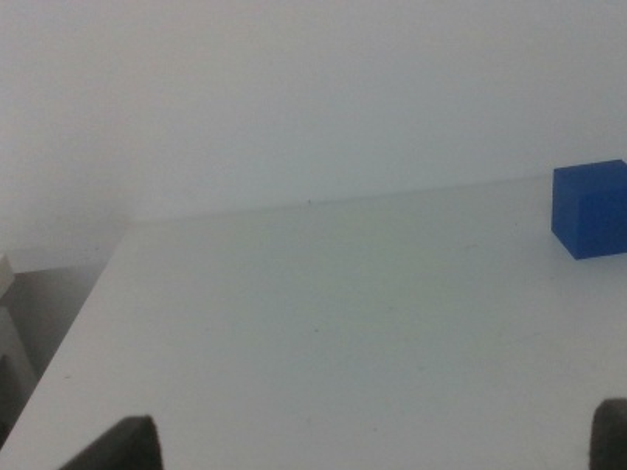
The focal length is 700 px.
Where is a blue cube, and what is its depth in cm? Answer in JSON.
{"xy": [602, 191], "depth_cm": 48.1}
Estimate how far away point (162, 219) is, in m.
0.660
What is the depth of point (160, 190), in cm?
64.4
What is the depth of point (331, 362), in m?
0.437
